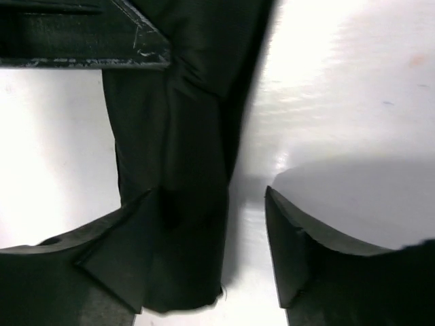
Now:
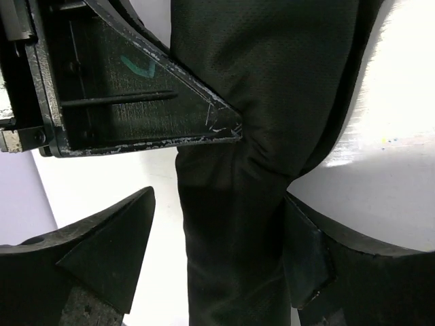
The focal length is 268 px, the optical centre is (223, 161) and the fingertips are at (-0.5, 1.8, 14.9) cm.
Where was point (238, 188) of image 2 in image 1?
[174, 110]
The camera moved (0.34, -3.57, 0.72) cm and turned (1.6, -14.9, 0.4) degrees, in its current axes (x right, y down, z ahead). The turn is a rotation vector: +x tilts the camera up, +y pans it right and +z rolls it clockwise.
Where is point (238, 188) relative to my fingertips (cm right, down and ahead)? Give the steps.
Match in image 1: (174, 110)
Lens distortion: small
Corrected for the turn = (174, 110) rotated by (-1.6, 14.9, -0.4) degrees = (244, 118)
Parallax in y = 118 - 188 = -70 px
Pixels from centre = 118 - 161 = -43 px
Depth = (focal length × move down - pixels from centre × move ahead) / parallax = (268 × (-3.57) - (-43) × 0.72) / (-70) = (-956.76 - (-30.96)) / (-70) = -925.8 / (-70) = 13.2 cm
Right of the camera = (x - centre x) × depth / focal length = (238 - 223) × 13.2 / 268 = 0.7 cm
Down from the camera = (y - centre y) × depth / focal length = (188 - 161) × 13.2 / 268 = 1.3 cm
Offset = (right, down, depth) - fingertips = (0.7, 1.3, 13.2) - (-0.5, 1.8, 14.9) = (1.2, -0.5, -1.7) cm
Between the fingers? maybe
